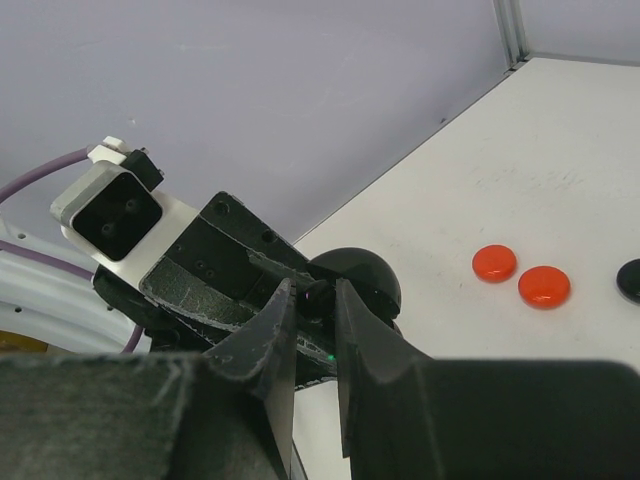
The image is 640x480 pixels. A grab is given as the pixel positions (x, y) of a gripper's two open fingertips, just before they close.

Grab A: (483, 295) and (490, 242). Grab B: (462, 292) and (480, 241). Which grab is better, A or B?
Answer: A

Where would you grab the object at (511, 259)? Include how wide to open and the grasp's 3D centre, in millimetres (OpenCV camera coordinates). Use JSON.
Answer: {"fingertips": [[465, 275], [526, 258]], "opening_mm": 70, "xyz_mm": [208, 30, 463]}

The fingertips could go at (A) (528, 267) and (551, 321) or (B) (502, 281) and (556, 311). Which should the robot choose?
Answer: A

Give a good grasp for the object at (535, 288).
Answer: [[509, 296], [583, 285]]

